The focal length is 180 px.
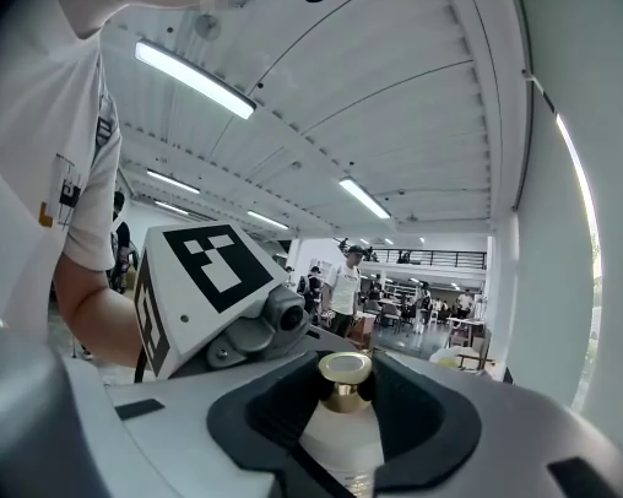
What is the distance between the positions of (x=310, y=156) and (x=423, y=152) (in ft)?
4.68

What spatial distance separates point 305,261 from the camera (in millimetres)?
5457

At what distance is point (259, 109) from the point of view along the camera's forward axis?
5.747ft

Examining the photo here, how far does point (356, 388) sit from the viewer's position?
0.268 feet

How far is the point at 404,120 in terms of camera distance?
57.75 inches

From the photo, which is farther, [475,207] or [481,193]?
[475,207]

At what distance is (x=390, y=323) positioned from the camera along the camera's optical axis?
15.040 feet

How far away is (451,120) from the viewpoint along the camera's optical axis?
122.2cm

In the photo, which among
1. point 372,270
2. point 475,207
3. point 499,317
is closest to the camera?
point 499,317

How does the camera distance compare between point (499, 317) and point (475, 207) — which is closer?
point (499, 317)

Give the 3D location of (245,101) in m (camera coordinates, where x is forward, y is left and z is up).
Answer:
(1.307, 0.588, 1.219)

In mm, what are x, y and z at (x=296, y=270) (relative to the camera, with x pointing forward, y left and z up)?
(5508, 465, -635)

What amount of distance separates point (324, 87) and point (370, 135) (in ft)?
2.38

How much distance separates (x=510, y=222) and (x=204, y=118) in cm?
421.5

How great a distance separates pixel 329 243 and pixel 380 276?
178.4 cm

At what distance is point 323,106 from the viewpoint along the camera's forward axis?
1.61m

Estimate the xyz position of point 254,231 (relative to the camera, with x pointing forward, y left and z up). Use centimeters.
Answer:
(628.5, 194.5, 60.7)

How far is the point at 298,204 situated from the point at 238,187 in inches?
55.38

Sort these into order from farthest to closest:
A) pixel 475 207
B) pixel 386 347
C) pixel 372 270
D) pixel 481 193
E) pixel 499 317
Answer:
pixel 372 270 → pixel 386 347 → pixel 475 207 → pixel 481 193 → pixel 499 317

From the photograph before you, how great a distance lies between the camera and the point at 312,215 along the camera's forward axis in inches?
189.43

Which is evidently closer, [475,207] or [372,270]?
[475,207]

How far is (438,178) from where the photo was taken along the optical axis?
2073 millimetres

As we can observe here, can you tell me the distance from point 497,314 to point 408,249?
2882mm
